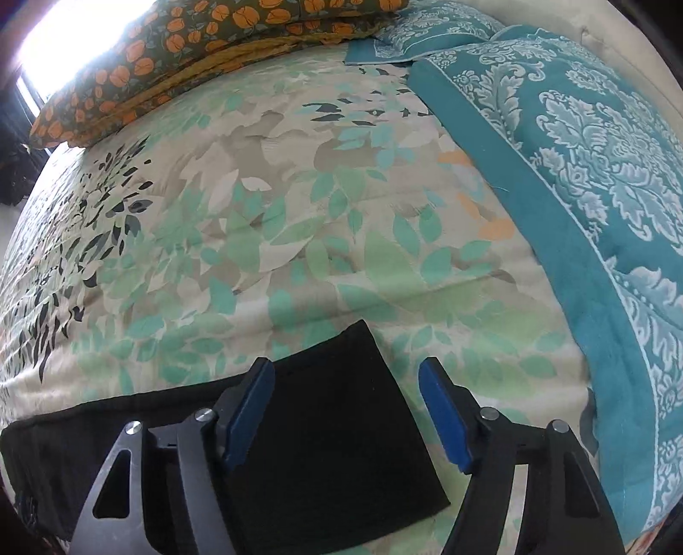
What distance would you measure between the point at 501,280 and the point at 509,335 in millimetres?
42

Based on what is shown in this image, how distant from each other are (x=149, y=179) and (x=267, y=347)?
0.308 meters

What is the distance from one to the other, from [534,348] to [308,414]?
157 millimetres

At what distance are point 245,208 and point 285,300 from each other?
99 millimetres

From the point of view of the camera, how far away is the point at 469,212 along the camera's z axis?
0.638 feet

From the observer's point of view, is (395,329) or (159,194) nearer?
(395,329)

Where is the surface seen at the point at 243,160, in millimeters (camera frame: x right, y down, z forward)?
(-108, -141, 239)

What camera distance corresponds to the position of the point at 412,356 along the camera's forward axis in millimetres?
154

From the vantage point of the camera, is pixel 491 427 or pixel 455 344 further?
pixel 455 344

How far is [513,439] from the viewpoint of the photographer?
56 millimetres

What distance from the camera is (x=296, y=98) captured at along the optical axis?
0.281 meters

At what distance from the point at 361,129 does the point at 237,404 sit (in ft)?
0.894

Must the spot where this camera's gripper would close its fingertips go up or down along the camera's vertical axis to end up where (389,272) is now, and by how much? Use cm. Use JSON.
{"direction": "up", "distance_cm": 5.0}

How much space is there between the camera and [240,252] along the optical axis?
194 millimetres

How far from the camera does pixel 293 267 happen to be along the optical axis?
184mm

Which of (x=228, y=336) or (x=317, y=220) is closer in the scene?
(x=228, y=336)

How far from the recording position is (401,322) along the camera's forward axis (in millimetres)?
163

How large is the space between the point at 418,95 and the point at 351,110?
10.2 cm

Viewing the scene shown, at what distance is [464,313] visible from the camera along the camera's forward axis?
0.162 meters

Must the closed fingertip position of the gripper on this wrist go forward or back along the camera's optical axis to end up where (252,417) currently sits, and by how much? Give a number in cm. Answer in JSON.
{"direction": "back", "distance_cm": 4.5}

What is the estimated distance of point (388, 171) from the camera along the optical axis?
214mm

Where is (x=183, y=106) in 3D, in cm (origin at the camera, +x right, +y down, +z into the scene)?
(-31.2, -35.9, 33.7)

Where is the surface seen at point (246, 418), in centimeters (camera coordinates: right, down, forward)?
(-3.4, 4.3, 7.8)

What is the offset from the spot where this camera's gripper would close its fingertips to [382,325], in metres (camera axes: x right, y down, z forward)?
(0.022, -0.016, 0.035)

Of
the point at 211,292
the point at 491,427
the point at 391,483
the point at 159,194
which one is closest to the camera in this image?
the point at 491,427

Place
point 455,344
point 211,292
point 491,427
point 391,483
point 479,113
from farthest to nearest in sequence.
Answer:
point 479,113, point 211,292, point 455,344, point 391,483, point 491,427

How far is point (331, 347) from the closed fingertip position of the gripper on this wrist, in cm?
3.1
